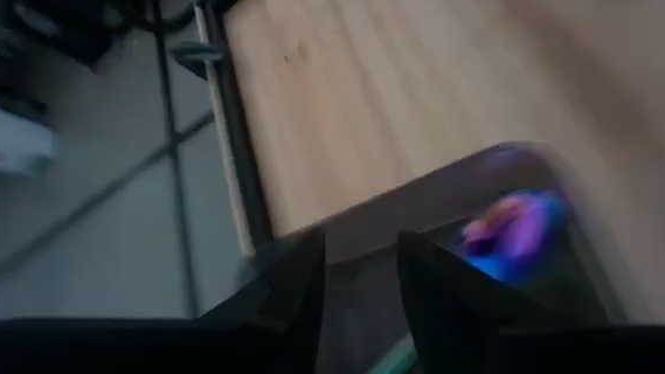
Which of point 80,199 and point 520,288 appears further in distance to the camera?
point 80,199

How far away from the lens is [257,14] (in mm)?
427

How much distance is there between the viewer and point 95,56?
2.45 m

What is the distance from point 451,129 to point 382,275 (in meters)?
0.12

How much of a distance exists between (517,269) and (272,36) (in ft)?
1.07

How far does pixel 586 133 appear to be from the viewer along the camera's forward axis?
23.2 centimetres

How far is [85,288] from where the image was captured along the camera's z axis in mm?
2005

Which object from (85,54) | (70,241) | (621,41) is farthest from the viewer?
(85,54)

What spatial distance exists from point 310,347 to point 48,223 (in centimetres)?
293.5

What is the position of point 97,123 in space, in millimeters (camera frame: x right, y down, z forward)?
(-1481, -401, 2370)

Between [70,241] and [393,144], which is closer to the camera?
[393,144]

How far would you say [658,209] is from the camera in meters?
0.20

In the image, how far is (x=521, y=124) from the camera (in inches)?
9.94

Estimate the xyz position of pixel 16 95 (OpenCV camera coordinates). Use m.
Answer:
(-2.614, -0.759, 3.105)

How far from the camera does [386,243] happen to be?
275 mm

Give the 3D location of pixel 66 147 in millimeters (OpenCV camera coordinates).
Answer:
(-1787, -262, 2518)

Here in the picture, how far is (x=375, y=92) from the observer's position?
0.32 metres

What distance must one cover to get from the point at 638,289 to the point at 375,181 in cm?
17.3

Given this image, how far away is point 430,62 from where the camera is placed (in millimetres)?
299

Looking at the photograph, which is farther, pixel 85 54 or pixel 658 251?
pixel 85 54

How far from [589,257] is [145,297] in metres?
1.88

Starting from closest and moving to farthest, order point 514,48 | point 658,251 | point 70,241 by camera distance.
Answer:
1. point 658,251
2. point 514,48
3. point 70,241

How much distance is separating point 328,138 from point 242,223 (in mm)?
109
